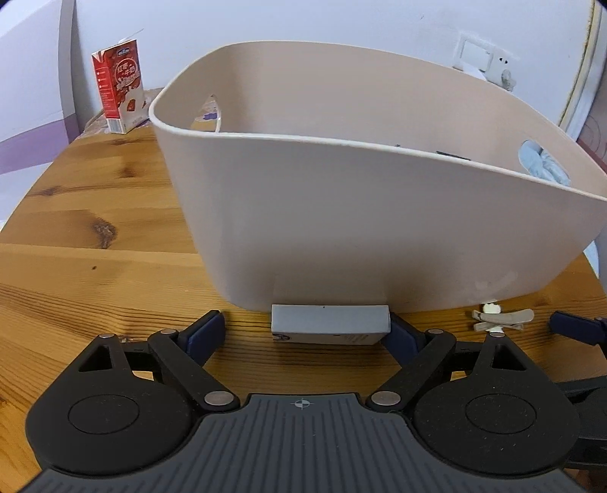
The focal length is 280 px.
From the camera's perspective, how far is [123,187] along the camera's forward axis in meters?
0.235

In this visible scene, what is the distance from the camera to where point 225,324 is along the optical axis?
0.512 ft

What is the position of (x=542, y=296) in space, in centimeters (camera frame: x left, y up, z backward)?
(-21.3, -4.2, -18.2)

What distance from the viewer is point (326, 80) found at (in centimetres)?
22.1

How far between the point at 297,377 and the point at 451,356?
84 mm

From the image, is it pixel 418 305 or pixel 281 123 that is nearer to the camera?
pixel 418 305

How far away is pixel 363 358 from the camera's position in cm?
14.9

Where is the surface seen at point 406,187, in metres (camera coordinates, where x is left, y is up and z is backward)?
(-0.029, 0.018, -0.076)

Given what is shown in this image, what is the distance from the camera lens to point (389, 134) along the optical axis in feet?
0.863

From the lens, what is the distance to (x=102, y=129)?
0.328 meters

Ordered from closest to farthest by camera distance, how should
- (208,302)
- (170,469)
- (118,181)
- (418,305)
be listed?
(170,469)
(418,305)
(208,302)
(118,181)

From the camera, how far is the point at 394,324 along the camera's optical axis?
12.1 centimetres

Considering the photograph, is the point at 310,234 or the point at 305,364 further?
the point at 305,364

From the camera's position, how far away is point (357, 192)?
3.09 inches

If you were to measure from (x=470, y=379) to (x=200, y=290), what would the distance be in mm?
156

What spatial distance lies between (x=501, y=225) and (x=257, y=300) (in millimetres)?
115

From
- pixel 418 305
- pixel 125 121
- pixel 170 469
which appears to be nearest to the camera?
pixel 170 469

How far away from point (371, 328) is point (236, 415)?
0.084 meters

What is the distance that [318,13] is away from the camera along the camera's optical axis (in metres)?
0.366

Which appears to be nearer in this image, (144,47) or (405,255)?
(405,255)

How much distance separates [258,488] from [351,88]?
275 millimetres

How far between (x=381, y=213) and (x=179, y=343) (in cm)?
8.6

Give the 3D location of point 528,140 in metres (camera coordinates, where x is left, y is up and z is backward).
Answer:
(-0.222, 0.108, -0.198)
